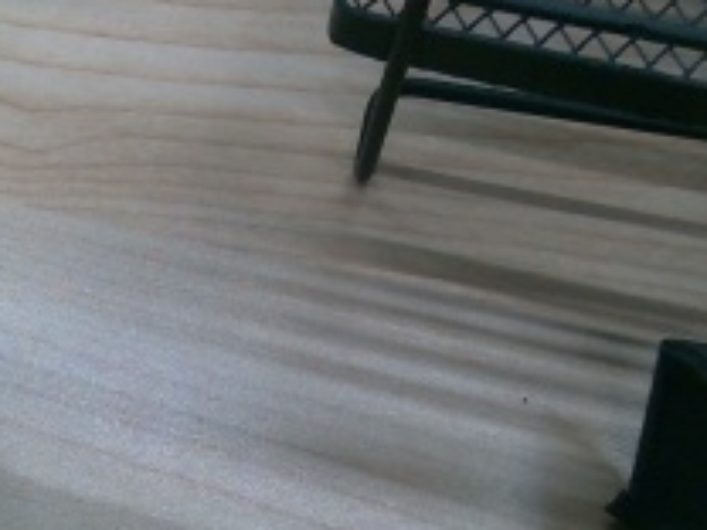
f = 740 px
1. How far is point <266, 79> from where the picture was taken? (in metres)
0.130
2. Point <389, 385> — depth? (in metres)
0.105
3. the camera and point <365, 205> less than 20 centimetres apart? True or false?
true
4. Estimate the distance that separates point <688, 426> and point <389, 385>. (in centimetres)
3.7
